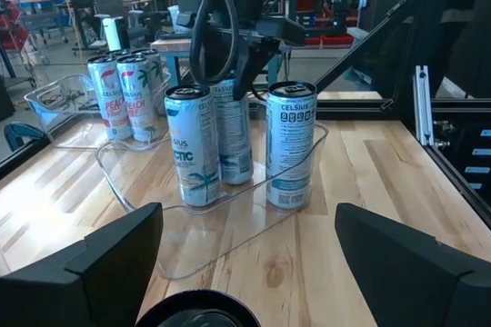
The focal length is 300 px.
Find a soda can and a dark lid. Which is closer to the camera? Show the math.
Soda can: at (102, 68), depth ≈ 52.7 cm
Dark lid: at (284, 89), depth ≈ 33.9 cm
Depths: 33.9 < 52.7
Closer to the camera: dark lid
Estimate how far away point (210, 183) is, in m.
0.399
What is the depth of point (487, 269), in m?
0.061
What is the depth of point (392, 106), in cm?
60.8
